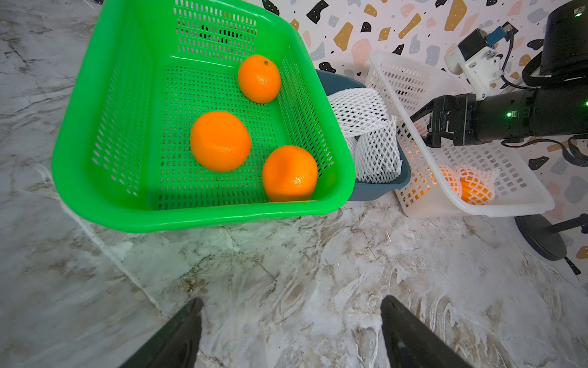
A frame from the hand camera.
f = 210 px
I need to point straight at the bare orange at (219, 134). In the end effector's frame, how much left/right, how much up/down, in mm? Left: 83 millimetres and up: 34 millimetres.
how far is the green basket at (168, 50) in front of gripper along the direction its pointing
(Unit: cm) 34.3 centimetres.
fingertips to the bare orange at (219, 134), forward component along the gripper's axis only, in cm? 18.0 centimetres.
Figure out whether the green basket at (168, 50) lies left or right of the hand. Left.
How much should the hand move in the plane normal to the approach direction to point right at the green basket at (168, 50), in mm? Left: 203 millimetres and up: 129 millimetres.
